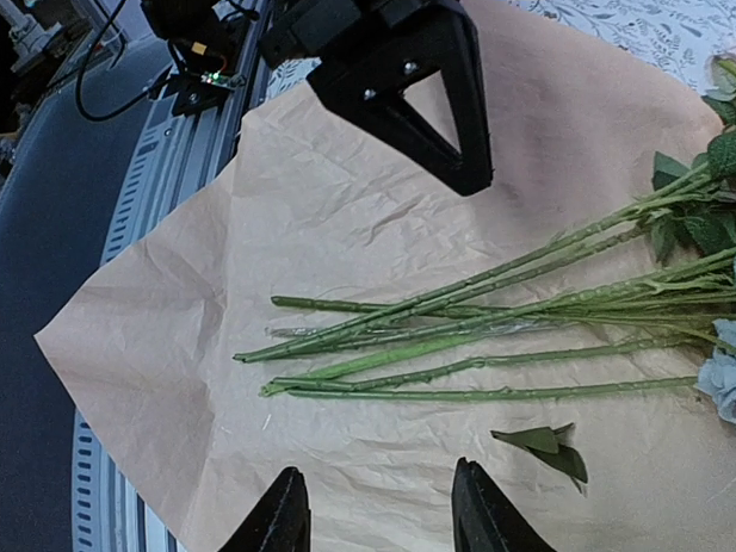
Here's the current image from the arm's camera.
What depth would a depth sensor at the camera report for point <562, 43>?
=> Approximately 30 centimetres.
How much further from the camera does point <166, 423> appear to be than point <524, 461>?
=> Approximately 4 centimetres.
Can you tell me whether point <125, 235> or point <450, 100> is closer to the camera?
=> Point <450, 100>.
What's the depth of point <199, 61> in this frame?
=> Approximately 40 centimetres.
Determine whether point <221, 354> is positioned at a distance of less than 12 centimetres from the camera. Yes or no?
=> No.
Report the point-to-point distance between point <562, 43> and point <524, 461>.
=> Approximately 34 centimetres.
